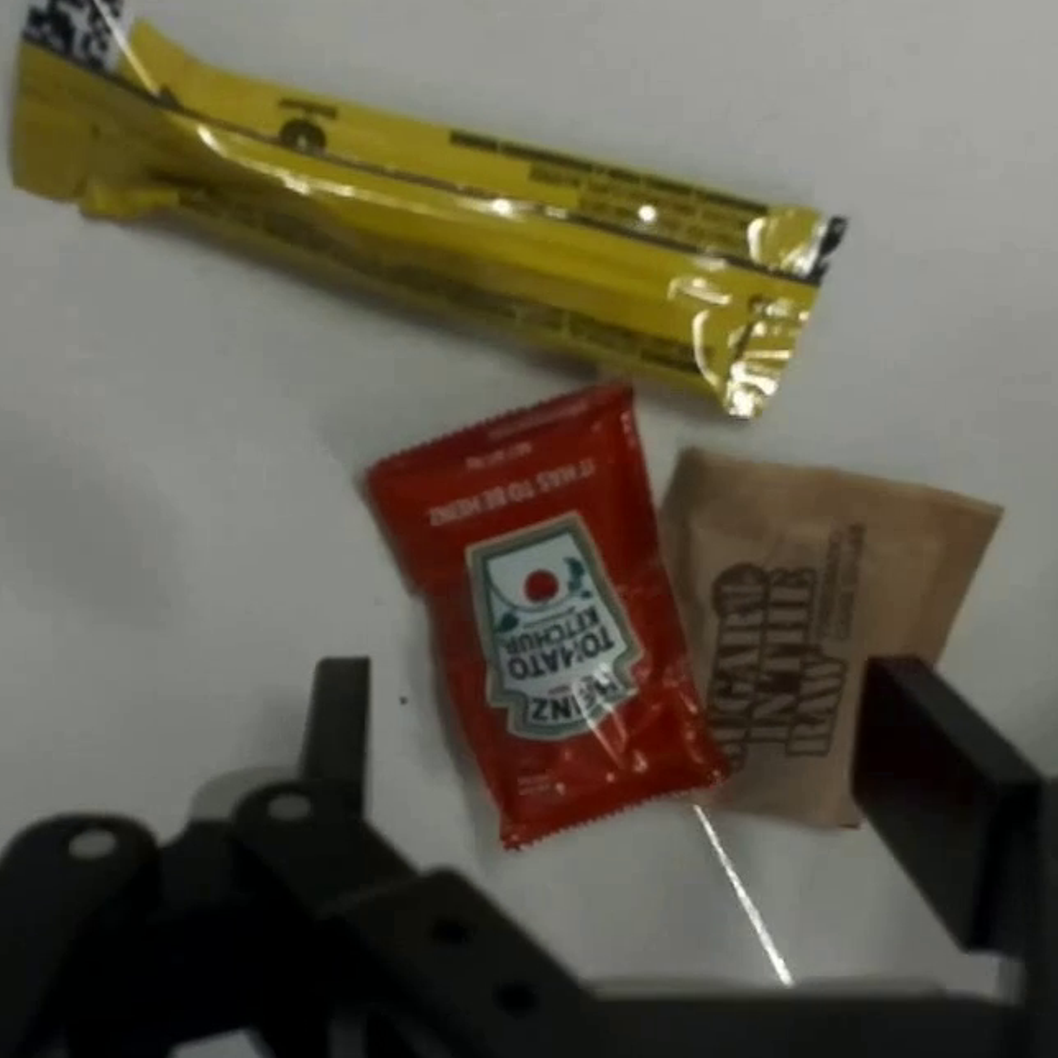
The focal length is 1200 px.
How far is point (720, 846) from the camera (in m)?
0.210
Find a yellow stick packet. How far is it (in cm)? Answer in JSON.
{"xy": [429, 211], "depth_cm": 14.9}
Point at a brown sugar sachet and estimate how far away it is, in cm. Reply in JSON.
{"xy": [807, 623], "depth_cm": 18.8}
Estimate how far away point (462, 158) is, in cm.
14.9
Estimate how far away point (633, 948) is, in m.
0.217
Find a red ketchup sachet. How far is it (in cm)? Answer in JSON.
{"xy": [551, 623], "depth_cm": 17.4}
